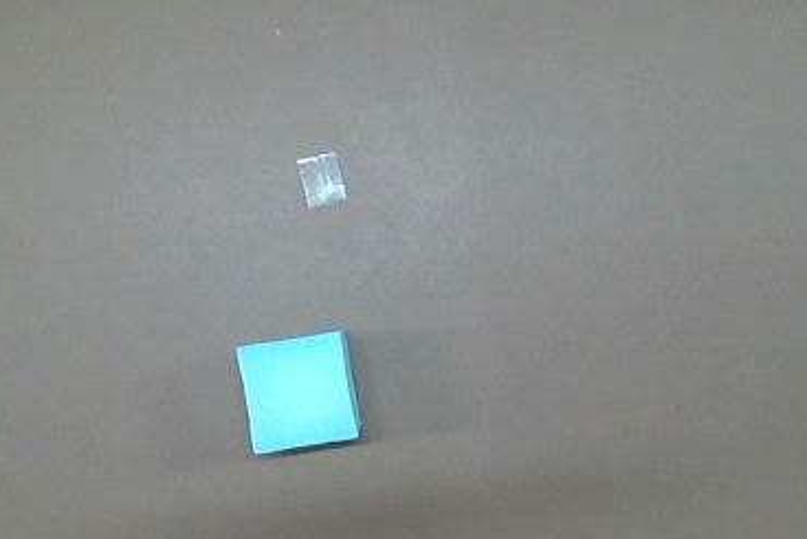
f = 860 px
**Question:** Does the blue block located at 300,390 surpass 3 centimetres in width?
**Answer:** yes

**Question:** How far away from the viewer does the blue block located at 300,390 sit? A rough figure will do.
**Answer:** Maybe 19 inches.

